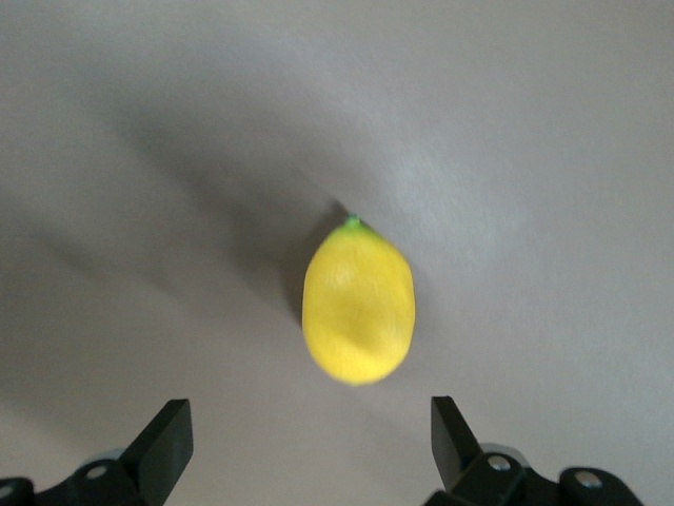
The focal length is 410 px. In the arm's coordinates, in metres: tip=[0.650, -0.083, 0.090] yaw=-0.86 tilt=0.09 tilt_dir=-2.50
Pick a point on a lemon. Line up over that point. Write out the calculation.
Lemon: pixel (359, 312)
Spot straight below the gripper: (317, 355)
Error right in the picture ≈ 0.021 m
Error up in the picture ≈ 0.024 m
Picture right, in the arm's axes = (cos(yaw), sin(yaw)) = (cos(-0.86), sin(-0.86)) = (0.652, -0.758)
Picture up, in the arm's axes = (-sin(yaw), cos(yaw)) = (0.758, 0.652)
Move = error right × picture right + error up × picture up = 0.021 × (0.652, -0.758) + 0.024 × (0.758, 0.652) = (0.032, 0.000) m
New position = tip + move = (0.650, -0.083) + (0.032, 0.000) = (0.682, -0.083) m
Length of the move = √(0.032² + 0.000²) = 0.032 m
Lined up already (within 0.02 m)? 0.032 ≥ 0.02, so no
